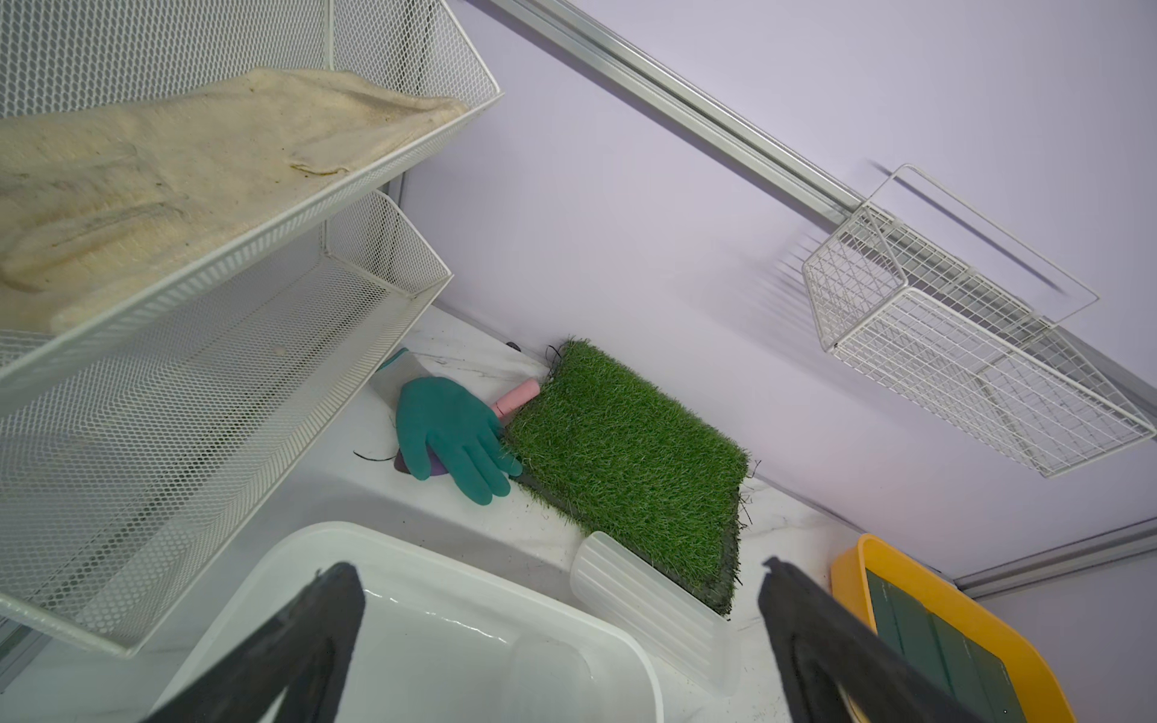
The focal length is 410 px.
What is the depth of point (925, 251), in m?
0.449
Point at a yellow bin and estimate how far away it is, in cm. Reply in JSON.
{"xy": [874, 555], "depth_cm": 61.9}
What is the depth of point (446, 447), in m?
0.471
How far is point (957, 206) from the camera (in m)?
0.424
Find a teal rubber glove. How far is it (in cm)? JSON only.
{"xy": [448, 420], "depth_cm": 49.0}
